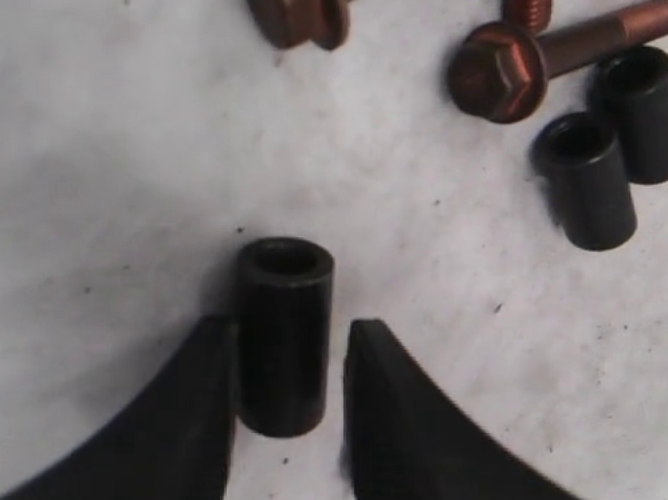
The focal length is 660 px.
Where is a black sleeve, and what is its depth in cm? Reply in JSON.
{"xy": [283, 299], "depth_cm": 11.1}
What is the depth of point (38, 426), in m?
0.11
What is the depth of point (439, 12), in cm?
12.8
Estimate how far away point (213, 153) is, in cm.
11.1
